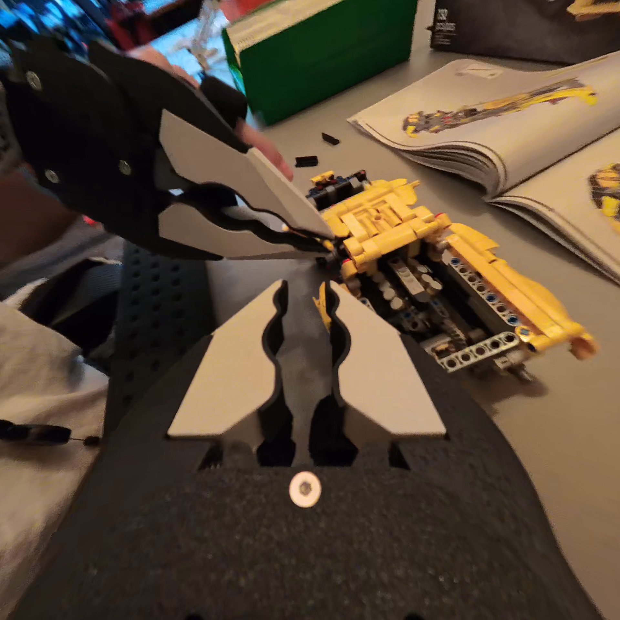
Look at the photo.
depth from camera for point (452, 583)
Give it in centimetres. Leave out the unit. 3.9
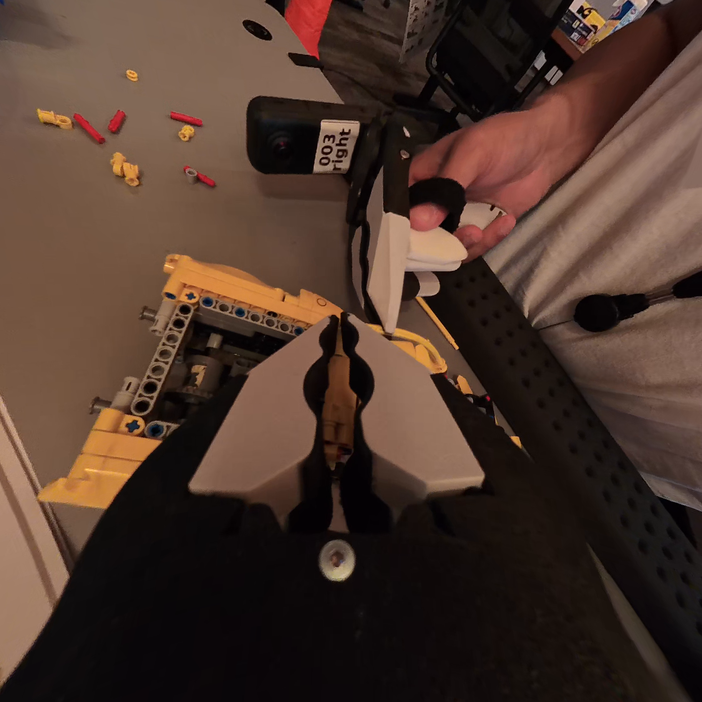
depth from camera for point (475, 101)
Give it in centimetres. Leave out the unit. 168.9
